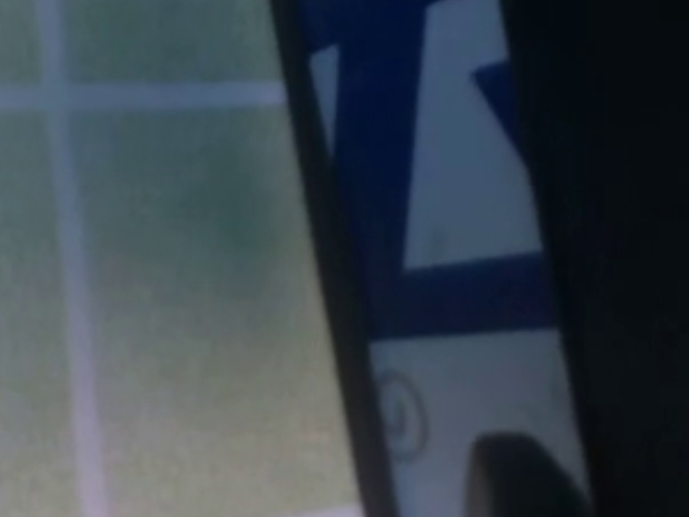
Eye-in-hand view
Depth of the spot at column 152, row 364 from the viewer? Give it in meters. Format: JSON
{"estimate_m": 0.153}

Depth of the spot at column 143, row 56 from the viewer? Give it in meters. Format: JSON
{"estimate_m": 0.157}

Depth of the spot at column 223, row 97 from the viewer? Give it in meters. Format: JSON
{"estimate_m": 0.162}

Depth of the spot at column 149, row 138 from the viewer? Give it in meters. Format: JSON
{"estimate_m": 0.156}

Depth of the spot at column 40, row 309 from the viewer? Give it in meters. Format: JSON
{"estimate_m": 0.147}

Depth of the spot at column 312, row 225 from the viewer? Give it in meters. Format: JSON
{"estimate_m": 0.165}

